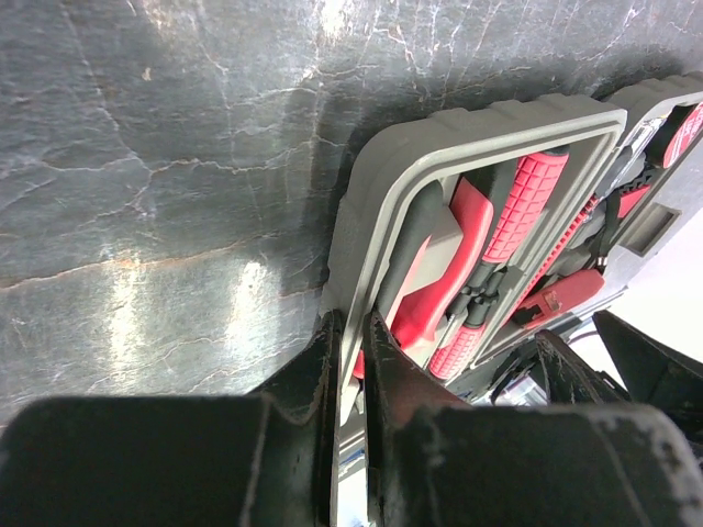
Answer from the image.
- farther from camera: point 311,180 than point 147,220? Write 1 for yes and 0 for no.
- 1
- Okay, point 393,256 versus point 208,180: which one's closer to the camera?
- Point 208,180
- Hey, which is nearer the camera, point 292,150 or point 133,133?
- Point 133,133
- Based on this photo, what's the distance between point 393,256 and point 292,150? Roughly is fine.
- Around 4 cm
